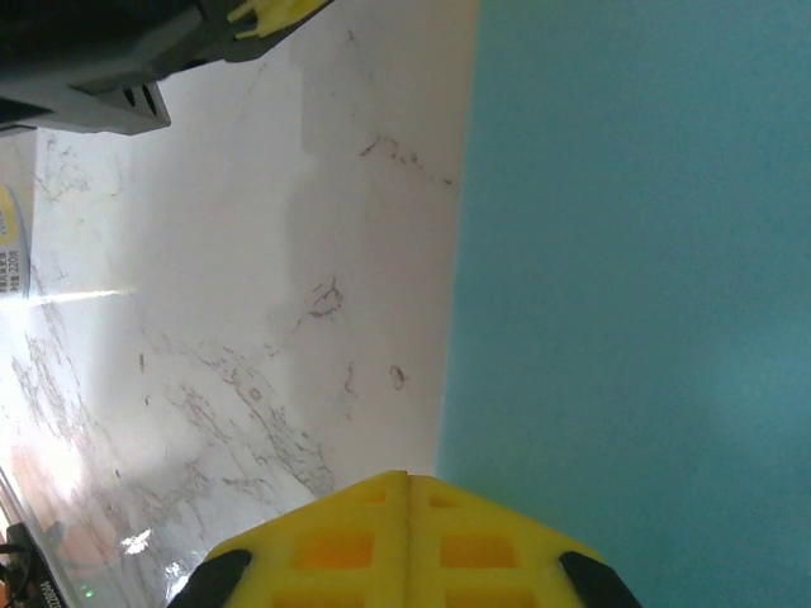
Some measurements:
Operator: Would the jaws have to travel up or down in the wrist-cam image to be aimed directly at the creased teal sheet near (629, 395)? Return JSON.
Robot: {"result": "up"}
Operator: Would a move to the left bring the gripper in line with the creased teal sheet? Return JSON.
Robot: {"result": false}
